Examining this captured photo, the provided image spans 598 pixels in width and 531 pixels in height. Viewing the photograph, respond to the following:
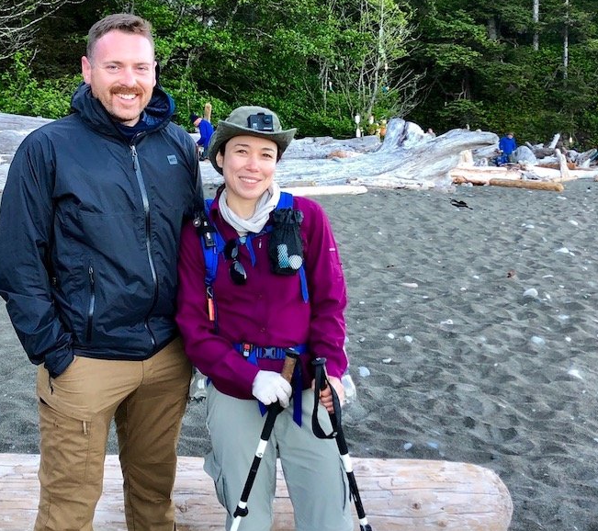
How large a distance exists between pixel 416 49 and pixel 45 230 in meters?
38.3

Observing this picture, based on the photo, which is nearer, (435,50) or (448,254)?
(448,254)

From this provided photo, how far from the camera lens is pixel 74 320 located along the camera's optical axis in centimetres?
249

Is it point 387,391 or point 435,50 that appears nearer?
point 387,391

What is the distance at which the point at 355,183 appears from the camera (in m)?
15.2

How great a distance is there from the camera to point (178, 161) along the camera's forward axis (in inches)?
107

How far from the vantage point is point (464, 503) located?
11.5ft

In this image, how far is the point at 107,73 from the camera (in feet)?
8.25

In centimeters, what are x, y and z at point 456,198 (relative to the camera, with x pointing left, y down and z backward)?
(-309, -131, -1416)

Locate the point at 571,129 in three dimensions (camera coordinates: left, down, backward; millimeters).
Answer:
(-14186, -7092, -37845)

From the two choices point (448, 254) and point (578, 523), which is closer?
point (578, 523)

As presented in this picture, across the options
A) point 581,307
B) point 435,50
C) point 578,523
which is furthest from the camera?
point 435,50

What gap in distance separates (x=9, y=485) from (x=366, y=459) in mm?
1811

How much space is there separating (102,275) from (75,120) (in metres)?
0.59

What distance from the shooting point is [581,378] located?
5.58 m

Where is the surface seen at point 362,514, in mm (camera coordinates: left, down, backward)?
(-245, 962, -2729)

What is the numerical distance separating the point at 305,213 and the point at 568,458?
8.95 feet

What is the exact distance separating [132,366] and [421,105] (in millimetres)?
39314

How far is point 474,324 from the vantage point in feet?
22.4

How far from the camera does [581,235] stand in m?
11.1

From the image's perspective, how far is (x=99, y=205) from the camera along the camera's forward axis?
2478mm

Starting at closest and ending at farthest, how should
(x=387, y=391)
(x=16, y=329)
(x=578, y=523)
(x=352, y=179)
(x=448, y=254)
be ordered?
1. (x=16, y=329)
2. (x=578, y=523)
3. (x=387, y=391)
4. (x=448, y=254)
5. (x=352, y=179)

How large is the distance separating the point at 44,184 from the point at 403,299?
5.61 m
